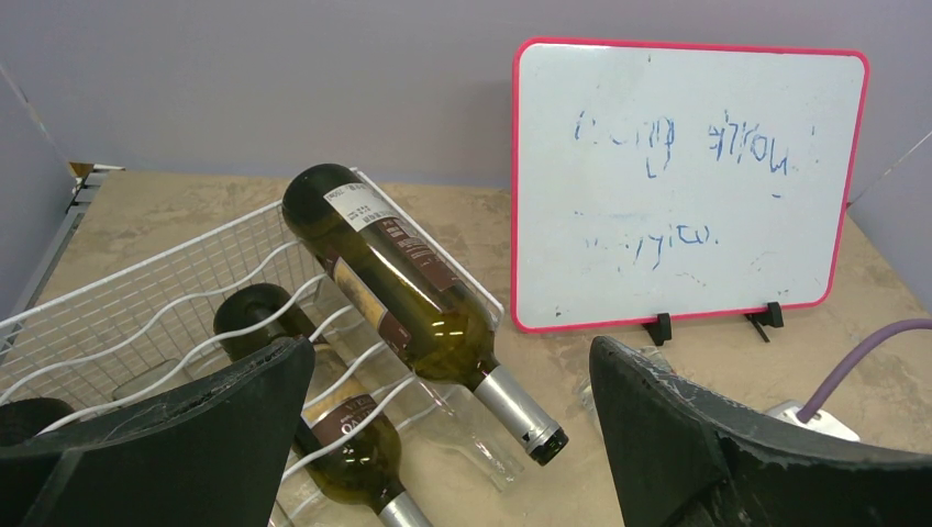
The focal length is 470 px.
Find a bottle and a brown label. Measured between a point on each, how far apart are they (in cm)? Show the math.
Bottle: pixel (422, 307), depth ≈ 33.3 cm
Brown label: pixel (437, 273), depth ≈ 34.6 cm
Difference in the image plane ≈ 2.6 cm
Depth difference = 34.6 - 33.3 = 1.3 cm
Total distance = √(difference in the image plane² + depth difference²) = √(2.6² + 1.3²) = 2.9 cm
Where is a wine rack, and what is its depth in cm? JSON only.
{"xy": [56, 367], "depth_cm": 42.1}
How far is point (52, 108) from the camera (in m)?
0.53
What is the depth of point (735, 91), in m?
0.50
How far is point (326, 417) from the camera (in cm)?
36.4
